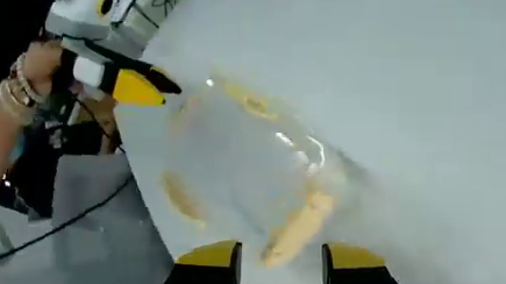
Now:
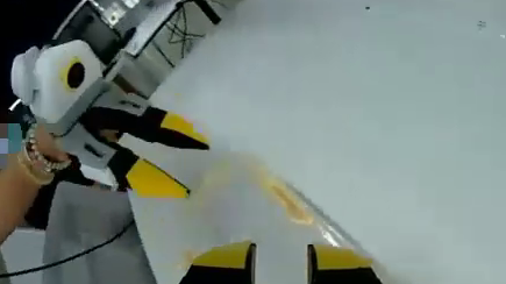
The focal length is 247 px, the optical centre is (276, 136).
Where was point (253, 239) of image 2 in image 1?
[243, 166]
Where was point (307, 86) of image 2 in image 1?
[287, 15]
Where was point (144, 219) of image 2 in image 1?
[144, 170]
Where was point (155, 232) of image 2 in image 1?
[154, 180]
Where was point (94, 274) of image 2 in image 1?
[100, 232]
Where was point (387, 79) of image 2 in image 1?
out of view
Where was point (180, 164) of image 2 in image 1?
[173, 110]
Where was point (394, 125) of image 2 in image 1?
[375, 38]
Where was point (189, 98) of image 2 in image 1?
[177, 48]
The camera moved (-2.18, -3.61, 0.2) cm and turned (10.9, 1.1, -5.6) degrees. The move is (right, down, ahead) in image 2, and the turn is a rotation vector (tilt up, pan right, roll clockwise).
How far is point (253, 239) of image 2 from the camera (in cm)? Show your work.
Match in image 1: (243, 166)
Lens distortion: too large to triangulate
Depth ≈ 26.6 cm
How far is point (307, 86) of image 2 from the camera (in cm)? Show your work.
Match in image 1: (287, 15)
Lens distortion: too large to triangulate
Depth ≈ 35.7 cm
